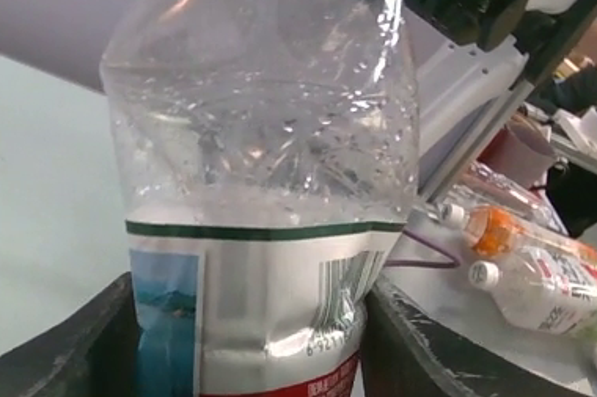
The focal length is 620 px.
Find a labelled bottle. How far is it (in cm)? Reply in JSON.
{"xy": [564, 295], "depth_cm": 66.1}
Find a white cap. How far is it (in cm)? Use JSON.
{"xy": [484, 275], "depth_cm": 67.4}
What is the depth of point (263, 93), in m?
0.111
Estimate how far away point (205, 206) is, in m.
0.105
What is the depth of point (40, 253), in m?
0.483
